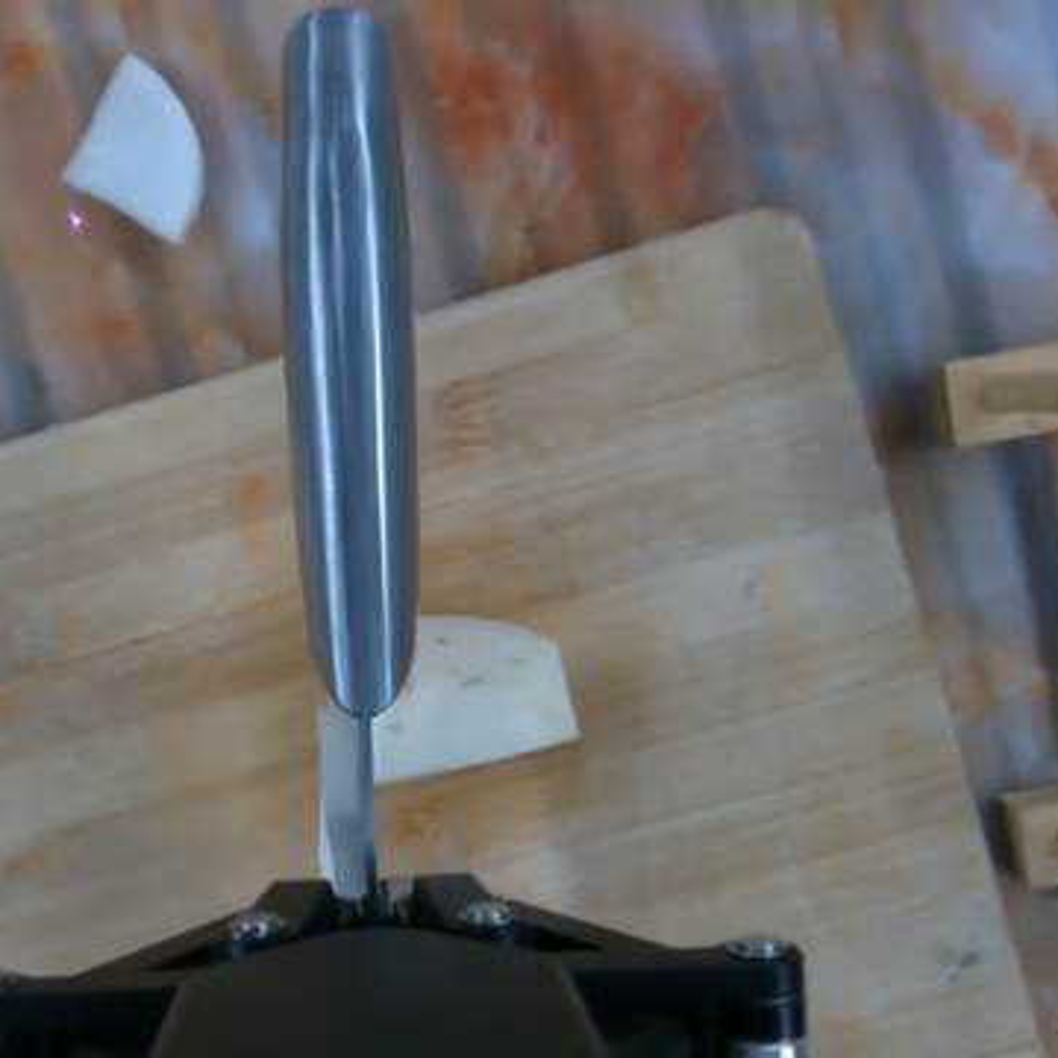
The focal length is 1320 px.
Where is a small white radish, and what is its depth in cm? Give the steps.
Location: (133, 166)
Opposite edges: (121, 209), (179, 100)
Apparent span = sqrt((179 - 121)^2 + (209 - 100)^2) = 123 px
Real span ≈ 3.1 cm
Depth = focal length * real span / apparent span = 1320 * 3.1 / 123 = 33.3 cm
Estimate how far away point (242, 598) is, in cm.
33.6
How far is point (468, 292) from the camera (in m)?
0.35
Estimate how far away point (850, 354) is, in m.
0.34
